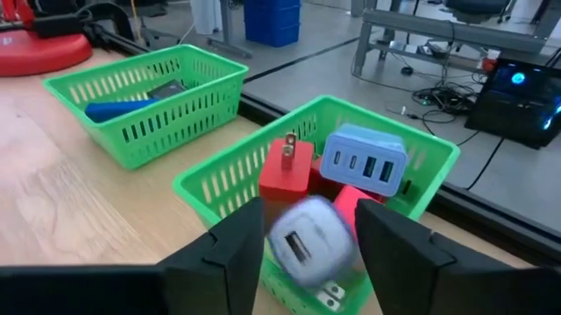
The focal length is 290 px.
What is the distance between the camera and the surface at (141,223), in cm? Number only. 21.1
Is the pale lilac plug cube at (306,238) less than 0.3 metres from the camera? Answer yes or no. yes
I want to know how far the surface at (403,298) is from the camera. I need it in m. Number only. 0.072
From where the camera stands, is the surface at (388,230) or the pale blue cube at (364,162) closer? surface at (388,230)
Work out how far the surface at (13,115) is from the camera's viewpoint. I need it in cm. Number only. 30.7
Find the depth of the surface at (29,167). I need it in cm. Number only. 24.6
